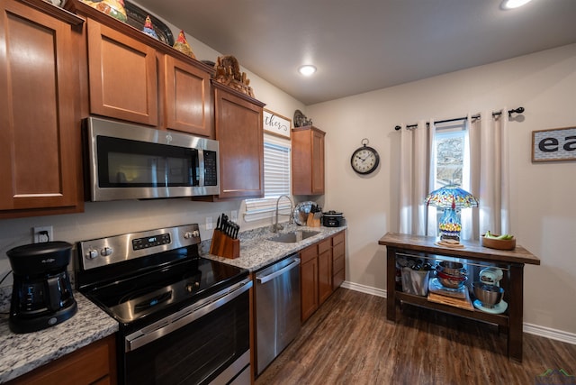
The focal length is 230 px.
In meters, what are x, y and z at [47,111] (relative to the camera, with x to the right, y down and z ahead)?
(-1.06, -0.36, 1.00)

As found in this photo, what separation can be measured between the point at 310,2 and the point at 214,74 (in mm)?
867

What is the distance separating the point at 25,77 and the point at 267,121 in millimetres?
2049

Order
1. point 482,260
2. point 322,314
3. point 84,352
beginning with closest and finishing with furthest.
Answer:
point 84,352, point 482,260, point 322,314

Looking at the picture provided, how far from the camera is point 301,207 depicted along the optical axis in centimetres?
331

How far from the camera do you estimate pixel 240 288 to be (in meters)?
1.50

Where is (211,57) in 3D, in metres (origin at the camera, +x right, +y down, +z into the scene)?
(-0.73, -1.28, 2.16)

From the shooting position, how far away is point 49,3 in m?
1.00

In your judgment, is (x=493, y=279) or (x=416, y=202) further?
(x=416, y=202)

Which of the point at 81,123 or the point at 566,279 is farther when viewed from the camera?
the point at 566,279

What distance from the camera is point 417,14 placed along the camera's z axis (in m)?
1.74

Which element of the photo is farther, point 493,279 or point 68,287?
point 493,279

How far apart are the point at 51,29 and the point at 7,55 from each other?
22 cm

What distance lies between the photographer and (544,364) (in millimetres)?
1887

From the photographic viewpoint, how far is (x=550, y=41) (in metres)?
2.09

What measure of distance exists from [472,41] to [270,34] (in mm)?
1838

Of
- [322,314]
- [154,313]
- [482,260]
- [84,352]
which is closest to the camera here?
[84,352]

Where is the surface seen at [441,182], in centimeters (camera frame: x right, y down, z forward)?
(186, -12, 276)

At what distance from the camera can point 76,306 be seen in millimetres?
1034

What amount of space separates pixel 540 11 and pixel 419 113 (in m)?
1.22

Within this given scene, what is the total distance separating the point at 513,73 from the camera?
2.37 meters

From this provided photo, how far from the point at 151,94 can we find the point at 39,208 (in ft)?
2.63

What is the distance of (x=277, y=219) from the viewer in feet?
9.70
